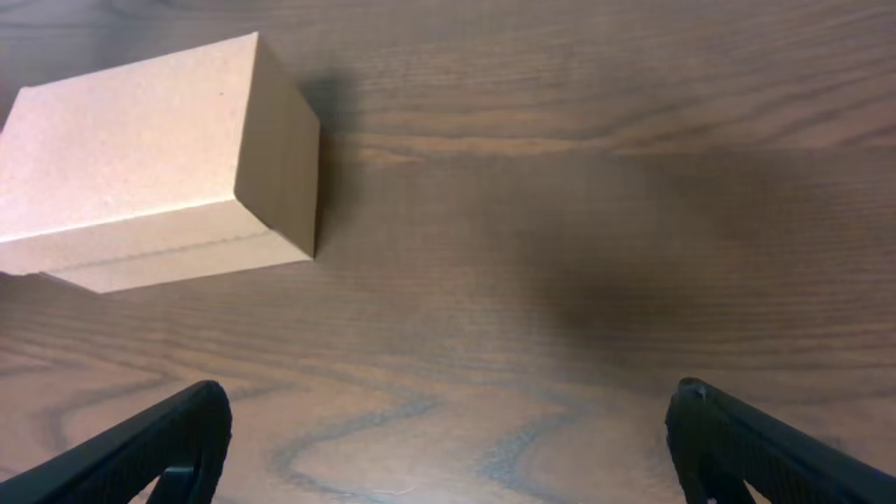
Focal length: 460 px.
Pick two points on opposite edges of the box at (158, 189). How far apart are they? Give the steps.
Actual size ≈ 15.8 cm
Endpoints: (138, 63), (173, 280)
Size in the image = √((173 - 138)² + (280 - 63)²) = 220 px
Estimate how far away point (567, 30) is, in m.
0.379
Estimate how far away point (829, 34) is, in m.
0.325
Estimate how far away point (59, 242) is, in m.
0.279
